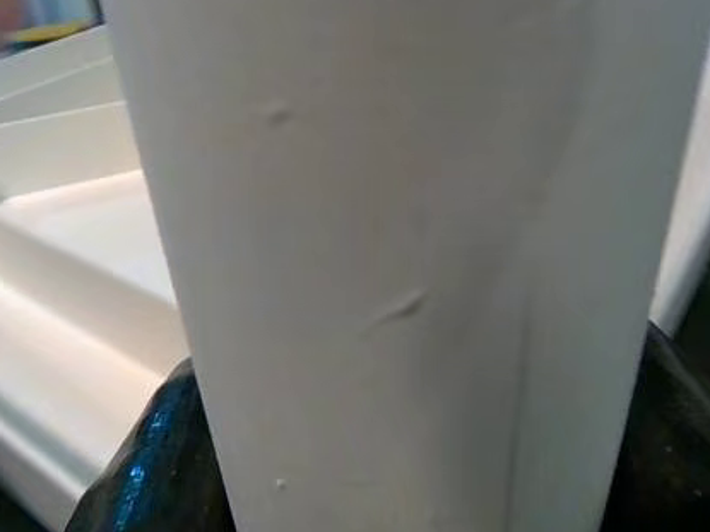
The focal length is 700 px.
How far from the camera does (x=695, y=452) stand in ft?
0.194

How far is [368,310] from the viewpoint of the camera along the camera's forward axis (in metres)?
0.052

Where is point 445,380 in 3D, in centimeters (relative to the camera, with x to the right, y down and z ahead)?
(0.7, 0.9, 5.3)

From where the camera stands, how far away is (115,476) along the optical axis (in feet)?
0.213

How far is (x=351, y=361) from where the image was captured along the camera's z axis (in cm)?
5.3

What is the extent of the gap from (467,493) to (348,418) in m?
0.011

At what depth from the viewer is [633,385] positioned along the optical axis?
2.43 inches

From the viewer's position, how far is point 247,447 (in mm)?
56

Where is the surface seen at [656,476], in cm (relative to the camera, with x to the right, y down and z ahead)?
(2.5, 1.8, 5.9)

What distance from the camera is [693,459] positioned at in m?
0.059

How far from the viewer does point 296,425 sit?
5.4 cm

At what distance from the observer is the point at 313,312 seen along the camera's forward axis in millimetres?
52

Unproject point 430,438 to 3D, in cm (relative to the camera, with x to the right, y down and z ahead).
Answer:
(0.6, 1.3, 5.3)
